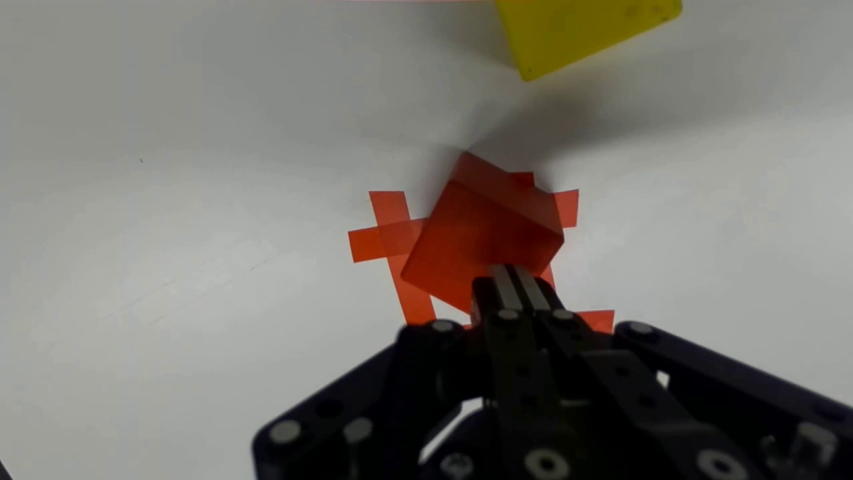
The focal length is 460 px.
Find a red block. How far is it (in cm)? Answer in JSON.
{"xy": [493, 225], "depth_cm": 17.6}
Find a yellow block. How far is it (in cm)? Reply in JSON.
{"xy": [561, 31], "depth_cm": 14.5}
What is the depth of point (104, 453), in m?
0.378
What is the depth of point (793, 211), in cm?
19.8
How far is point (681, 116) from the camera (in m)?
0.192
